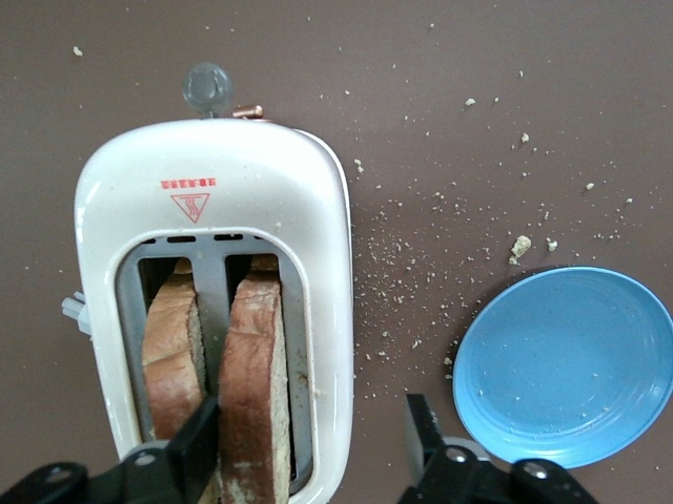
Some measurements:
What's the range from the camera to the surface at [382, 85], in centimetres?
31.9 centimetres

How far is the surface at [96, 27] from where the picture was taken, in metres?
0.306 metres

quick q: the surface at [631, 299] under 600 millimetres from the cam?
yep

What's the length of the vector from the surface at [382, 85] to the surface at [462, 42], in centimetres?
6.9 centimetres

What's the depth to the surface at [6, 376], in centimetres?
37.6 centimetres

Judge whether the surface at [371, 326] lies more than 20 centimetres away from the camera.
yep

